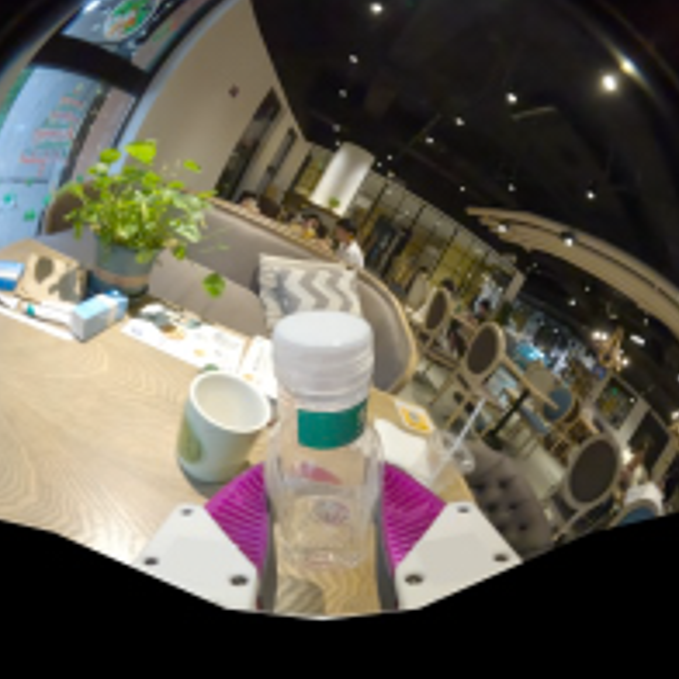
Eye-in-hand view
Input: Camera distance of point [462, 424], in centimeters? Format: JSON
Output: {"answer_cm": 277.9}
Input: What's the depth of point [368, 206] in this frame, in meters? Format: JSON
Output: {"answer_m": 5.783}
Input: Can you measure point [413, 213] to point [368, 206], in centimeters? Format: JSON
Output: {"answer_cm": 96.0}
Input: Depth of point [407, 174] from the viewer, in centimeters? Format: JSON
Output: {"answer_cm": 524.0}
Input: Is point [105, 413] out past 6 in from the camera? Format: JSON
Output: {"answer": true}
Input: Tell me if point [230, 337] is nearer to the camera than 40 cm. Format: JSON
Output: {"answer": false}
